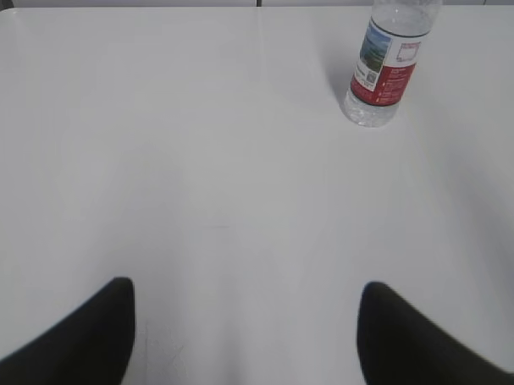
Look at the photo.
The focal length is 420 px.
which direction should the robot hand go, and how much, to face the bottle at (x=400, y=25) straight on -> 14.5 centimetres right / 7.4 centimetres up.
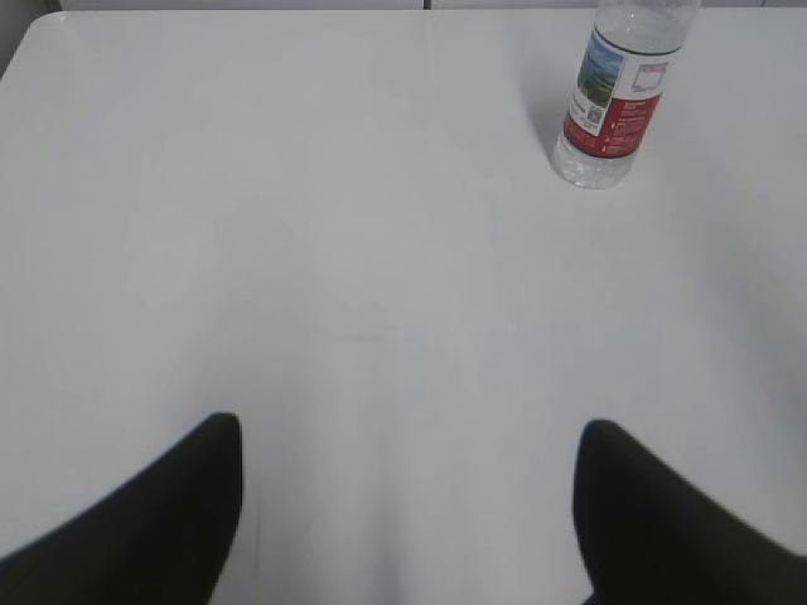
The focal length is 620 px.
which direction should the robot hand go, and how much, to face the red label at (x=626, y=120) straight on -> 15.2 centimetres right / 2.1 centimetres up.
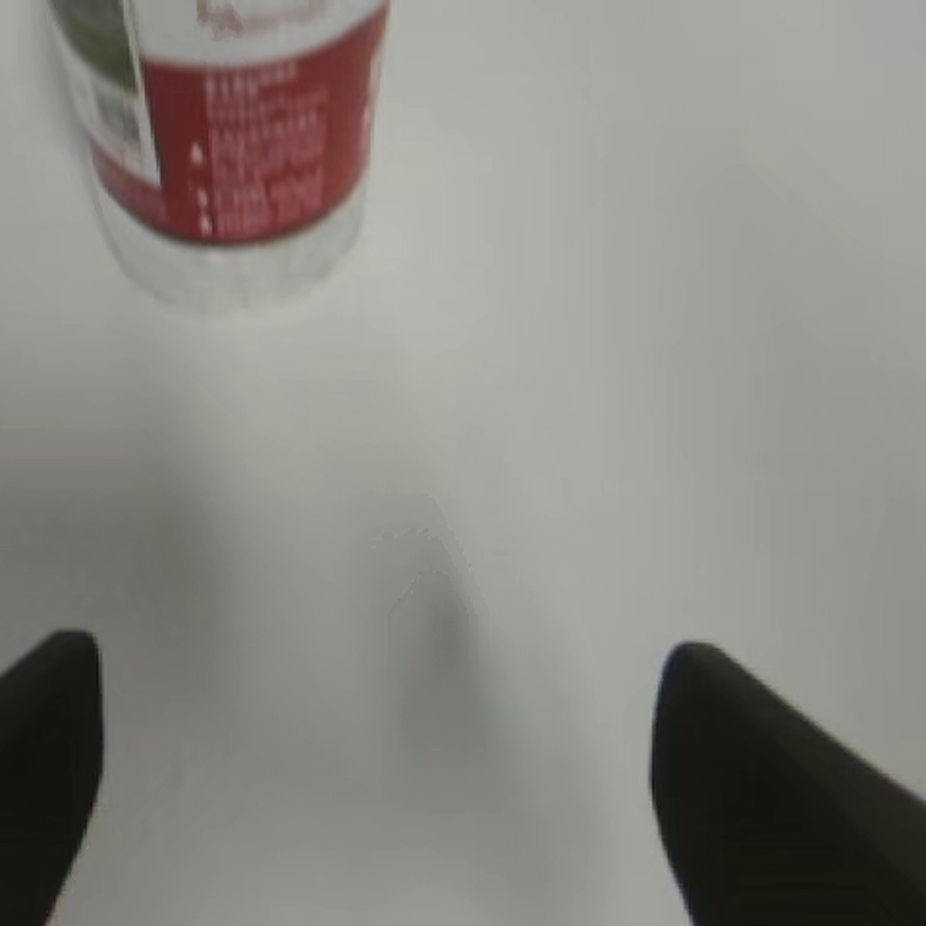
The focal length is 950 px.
which direction should the robot hand go, and how much, to face the red label at (x=261, y=143) straight on -> 2.3 centimetres left / 5.9 centimetres up.
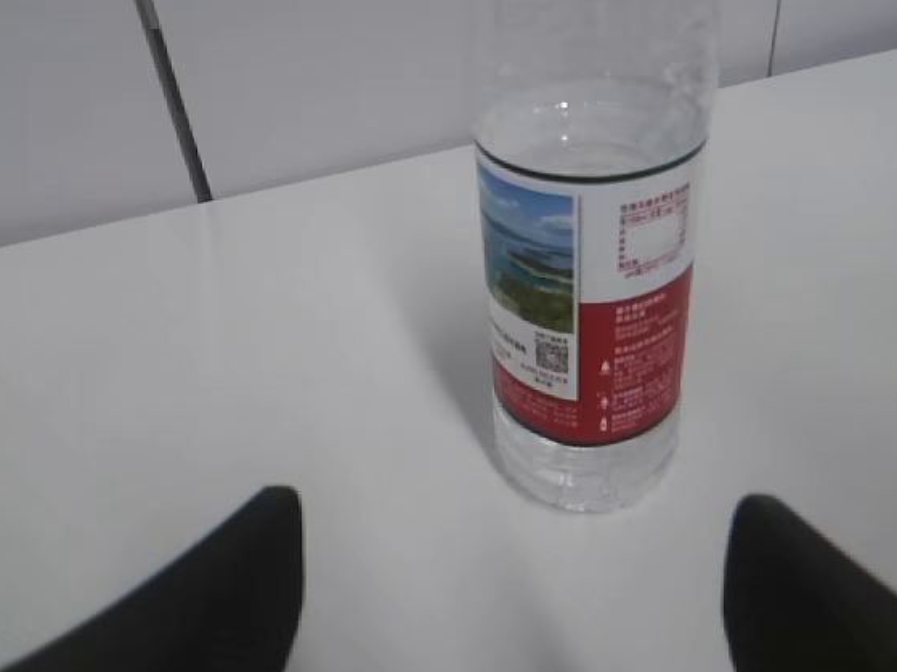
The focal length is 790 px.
which direction should the robot hand go, and how much, to face the bottle at (x=588, y=249) straight on -> 1.7 centimetres right / 1.9 centimetres up.
